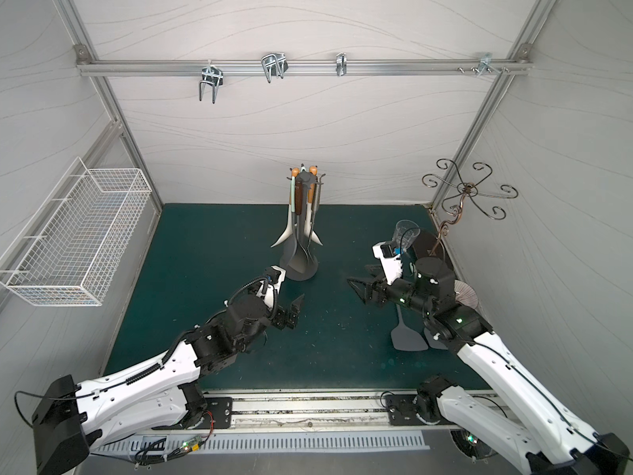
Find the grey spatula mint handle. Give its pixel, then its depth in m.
(404, 339), 0.852 m
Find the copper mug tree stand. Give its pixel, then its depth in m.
(457, 199), 0.863 m
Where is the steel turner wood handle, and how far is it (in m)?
(302, 179), 0.737 m
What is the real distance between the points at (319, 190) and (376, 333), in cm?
47.7
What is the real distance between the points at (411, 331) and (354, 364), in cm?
20.5
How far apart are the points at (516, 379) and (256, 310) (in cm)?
44.0
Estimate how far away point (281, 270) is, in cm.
64.6
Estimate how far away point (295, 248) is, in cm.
89.2
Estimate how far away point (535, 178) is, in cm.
78.2
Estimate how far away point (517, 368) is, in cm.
46.9
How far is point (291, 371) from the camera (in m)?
0.826
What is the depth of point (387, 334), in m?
0.879
